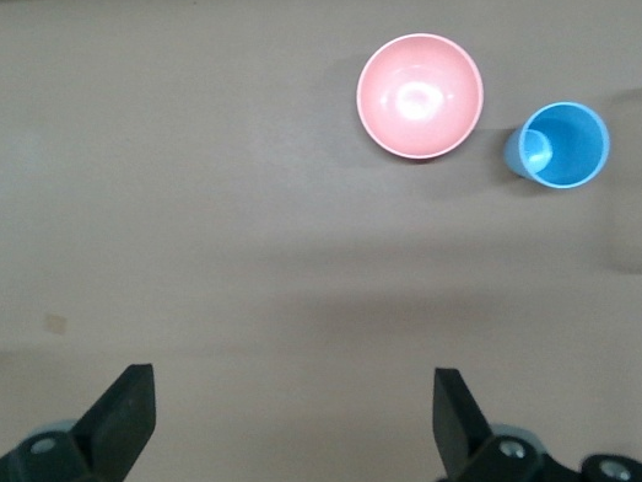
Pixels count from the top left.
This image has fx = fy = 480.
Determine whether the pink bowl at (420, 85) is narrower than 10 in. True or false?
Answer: True.
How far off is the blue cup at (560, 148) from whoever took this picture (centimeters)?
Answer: I'd say 55 cm.
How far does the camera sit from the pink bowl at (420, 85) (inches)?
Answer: Somewhere near 22 in.
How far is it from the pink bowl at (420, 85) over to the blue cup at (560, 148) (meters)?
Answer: Somewhere around 0.18 m.
